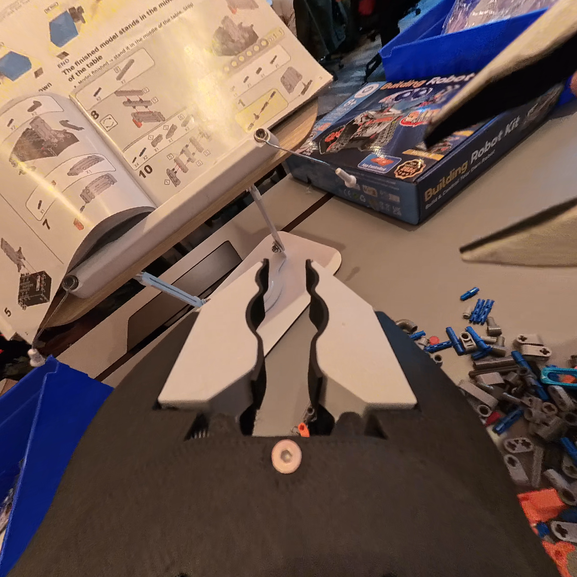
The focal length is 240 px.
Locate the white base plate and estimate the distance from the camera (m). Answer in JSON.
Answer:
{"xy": [290, 299], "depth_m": 0.317}

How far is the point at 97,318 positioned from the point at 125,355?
72.49 inches

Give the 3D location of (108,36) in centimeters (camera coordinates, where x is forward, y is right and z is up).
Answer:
(20.7, -15.4, 21.6)

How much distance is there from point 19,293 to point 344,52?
4796 mm

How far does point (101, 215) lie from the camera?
0.169 m

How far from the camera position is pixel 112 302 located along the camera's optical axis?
6.898ft

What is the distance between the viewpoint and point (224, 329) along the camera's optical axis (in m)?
0.085

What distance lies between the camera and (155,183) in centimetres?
19.9

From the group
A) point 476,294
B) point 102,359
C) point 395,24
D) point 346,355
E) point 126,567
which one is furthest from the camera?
point 395,24

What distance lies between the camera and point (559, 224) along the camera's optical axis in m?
0.055

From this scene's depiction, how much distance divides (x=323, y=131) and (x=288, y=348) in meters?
0.396

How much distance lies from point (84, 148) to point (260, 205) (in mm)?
150

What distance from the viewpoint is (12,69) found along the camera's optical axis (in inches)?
8.12

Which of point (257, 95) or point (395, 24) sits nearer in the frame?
point (257, 95)

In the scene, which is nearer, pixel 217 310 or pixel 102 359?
pixel 217 310

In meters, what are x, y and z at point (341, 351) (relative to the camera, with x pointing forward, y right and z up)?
(0.077, 0.017, -0.020)

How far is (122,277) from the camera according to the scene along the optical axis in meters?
0.213

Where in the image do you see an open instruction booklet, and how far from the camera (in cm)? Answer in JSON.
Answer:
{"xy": [125, 125], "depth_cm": 20.1}

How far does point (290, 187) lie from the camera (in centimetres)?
50.2

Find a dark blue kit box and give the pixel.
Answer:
(437, 150)
